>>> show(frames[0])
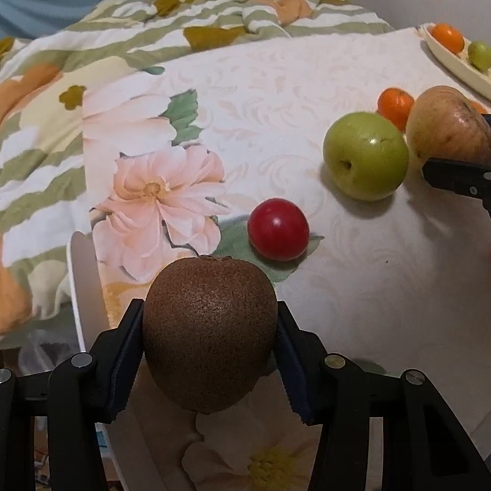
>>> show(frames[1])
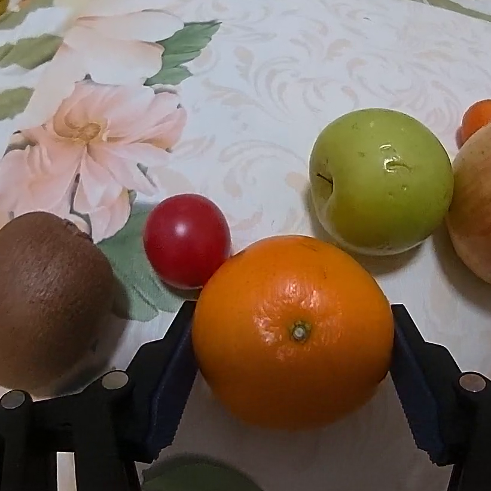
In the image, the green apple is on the right.
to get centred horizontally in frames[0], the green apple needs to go left.
